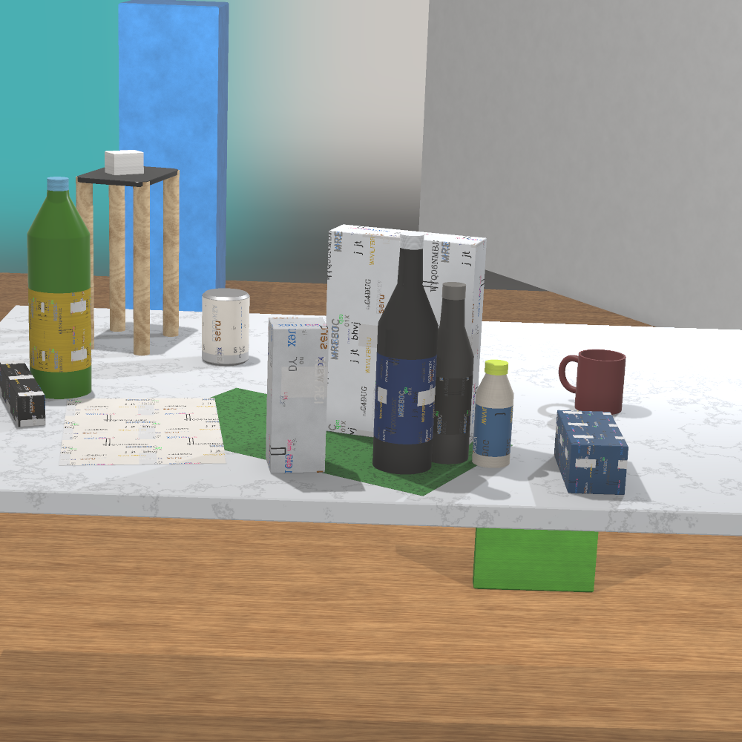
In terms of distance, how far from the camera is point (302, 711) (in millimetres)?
2951

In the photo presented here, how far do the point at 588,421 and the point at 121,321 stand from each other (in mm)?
948

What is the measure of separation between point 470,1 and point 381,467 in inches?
208.78

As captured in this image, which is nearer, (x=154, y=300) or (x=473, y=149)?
(x=154, y=300)

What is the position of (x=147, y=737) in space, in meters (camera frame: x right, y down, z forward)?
(-0.404, 0.661, 2.833)

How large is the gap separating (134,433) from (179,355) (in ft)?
1.385

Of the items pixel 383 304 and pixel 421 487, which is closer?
pixel 421 487

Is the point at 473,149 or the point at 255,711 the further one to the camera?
the point at 473,149

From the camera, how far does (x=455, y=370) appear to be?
1.996m

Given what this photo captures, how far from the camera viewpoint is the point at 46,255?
2195 mm

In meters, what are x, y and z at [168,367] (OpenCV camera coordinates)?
(-0.314, -0.005, 2.435)

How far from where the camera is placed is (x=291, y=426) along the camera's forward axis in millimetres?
1955

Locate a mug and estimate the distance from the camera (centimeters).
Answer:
(596, 380), 225.9 centimeters

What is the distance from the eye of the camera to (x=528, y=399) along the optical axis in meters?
2.336

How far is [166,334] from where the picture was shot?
2624 millimetres

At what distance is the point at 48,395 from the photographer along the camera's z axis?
2.248 m

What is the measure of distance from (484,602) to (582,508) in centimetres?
162.5

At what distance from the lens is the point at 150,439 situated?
81.94 inches
